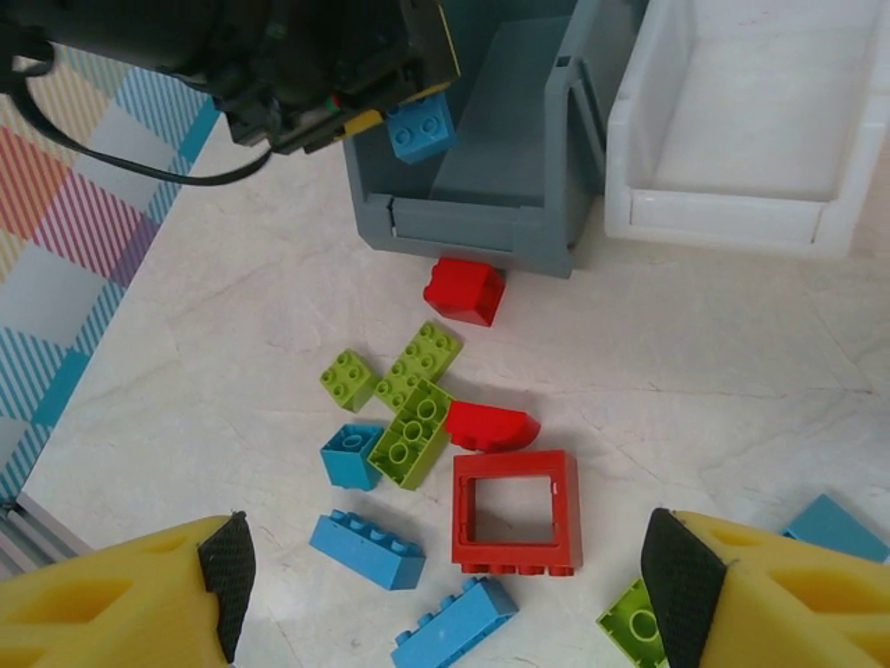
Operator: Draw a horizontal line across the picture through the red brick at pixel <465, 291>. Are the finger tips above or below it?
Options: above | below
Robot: below
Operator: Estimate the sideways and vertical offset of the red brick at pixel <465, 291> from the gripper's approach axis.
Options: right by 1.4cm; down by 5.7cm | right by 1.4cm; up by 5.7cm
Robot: right by 1.4cm; down by 5.7cm
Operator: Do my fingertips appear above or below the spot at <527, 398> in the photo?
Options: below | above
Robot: below
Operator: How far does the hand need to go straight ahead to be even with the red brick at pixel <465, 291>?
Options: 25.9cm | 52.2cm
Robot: 25.9cm
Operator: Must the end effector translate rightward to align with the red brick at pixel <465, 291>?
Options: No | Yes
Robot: Yes
